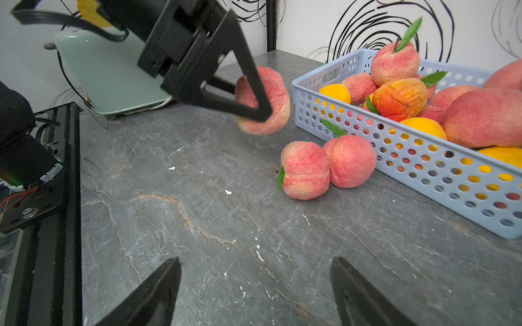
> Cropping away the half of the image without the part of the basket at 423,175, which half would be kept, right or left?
Right
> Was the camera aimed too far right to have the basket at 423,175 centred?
No
